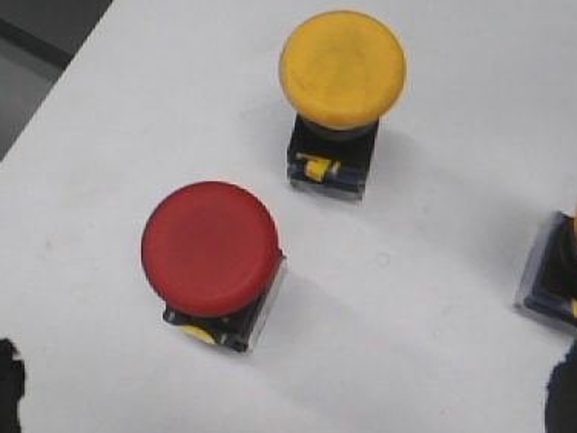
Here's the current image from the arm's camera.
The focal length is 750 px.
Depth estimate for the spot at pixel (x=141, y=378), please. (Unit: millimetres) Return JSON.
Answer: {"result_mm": 269}
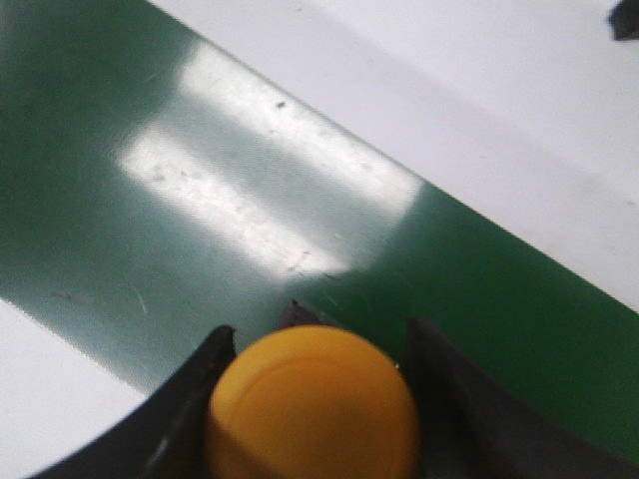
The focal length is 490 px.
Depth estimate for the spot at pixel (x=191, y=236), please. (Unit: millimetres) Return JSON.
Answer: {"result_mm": 214}
